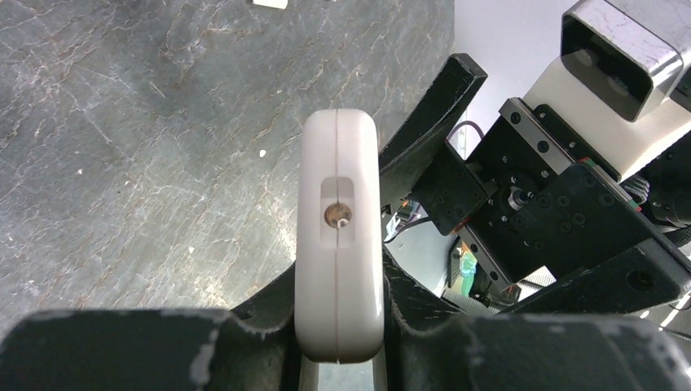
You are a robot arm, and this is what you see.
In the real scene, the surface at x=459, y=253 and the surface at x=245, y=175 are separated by 81cm, point to point.
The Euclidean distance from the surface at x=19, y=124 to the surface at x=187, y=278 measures 15cm.
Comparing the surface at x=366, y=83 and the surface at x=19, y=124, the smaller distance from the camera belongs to the surface at x=19, y=124.
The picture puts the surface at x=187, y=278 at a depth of 27cm.
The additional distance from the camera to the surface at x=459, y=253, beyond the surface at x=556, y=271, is 81cm.
